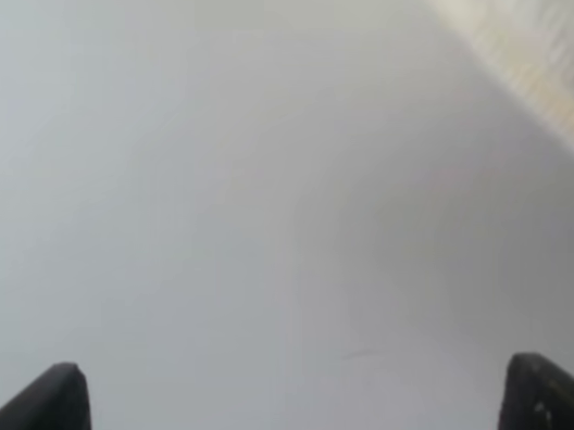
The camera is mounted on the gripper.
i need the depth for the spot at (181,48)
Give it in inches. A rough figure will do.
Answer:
7 in.
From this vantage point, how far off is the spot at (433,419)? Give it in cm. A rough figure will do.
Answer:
22 cm.
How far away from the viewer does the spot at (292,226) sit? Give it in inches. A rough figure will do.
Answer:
8 in.
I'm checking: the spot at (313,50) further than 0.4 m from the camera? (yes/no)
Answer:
No.
